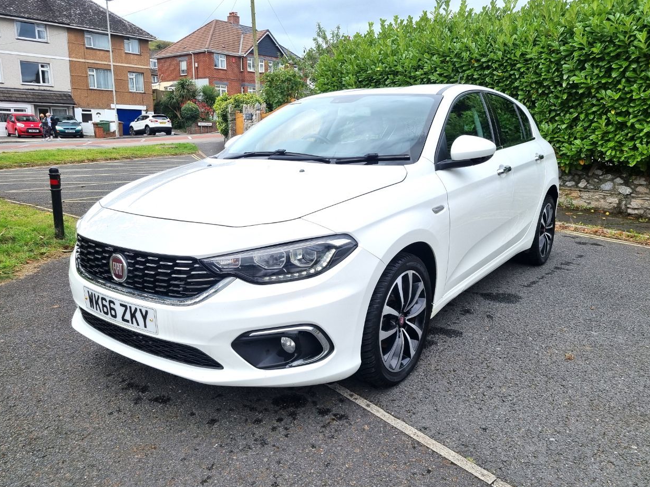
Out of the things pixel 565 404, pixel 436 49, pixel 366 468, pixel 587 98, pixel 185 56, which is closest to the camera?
pixel 366 468

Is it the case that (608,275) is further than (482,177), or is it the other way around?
(608,275)

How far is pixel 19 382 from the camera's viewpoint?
3.00 m

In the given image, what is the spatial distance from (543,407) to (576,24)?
21.2ft

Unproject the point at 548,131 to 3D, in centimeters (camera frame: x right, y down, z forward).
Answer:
(347, -173, 808)

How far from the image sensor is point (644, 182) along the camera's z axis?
7698mm

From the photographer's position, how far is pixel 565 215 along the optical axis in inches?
317

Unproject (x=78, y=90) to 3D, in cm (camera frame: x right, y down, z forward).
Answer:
(-1951, -1214, 4078)

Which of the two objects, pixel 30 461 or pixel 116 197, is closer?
pixel 30 461

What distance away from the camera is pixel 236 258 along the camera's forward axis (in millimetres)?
2337

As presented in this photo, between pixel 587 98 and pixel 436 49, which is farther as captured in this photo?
pixel 436 49

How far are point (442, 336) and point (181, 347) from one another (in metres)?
1.94

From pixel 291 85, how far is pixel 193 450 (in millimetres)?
19864

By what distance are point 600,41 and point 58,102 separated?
41.0 m

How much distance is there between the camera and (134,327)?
8.24 feet

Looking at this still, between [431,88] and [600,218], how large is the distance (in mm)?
5206

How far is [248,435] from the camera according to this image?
252cm

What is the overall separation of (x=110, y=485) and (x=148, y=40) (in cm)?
4850

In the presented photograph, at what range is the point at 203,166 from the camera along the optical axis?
354 cm

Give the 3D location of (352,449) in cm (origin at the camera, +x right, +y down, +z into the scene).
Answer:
(13, 96, 242)

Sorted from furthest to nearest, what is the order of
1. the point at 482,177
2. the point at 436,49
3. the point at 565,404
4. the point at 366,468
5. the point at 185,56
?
1. the point at 185,56
2. the point at 436,49
3. the point at 482,177
4. the point at 565,404
5. the point at 366,468

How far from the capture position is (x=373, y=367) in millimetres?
2690

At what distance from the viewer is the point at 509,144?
4.43 meters
